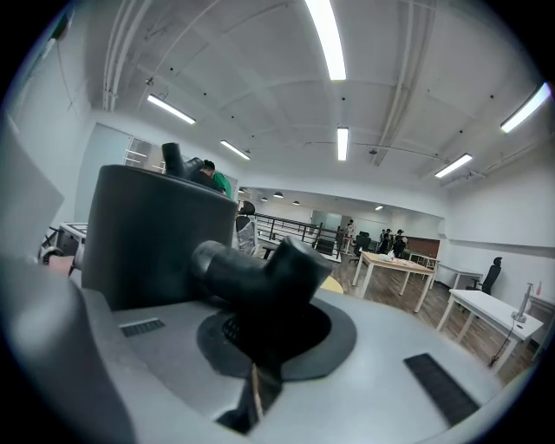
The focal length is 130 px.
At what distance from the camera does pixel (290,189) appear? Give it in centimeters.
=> Roughly 513.5 centimeters.
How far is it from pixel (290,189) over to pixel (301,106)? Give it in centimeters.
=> The distance is about 296.8 centimeters.
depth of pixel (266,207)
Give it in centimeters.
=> 729.7 centimeters.
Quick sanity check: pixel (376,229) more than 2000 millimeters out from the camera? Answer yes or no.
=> Yes
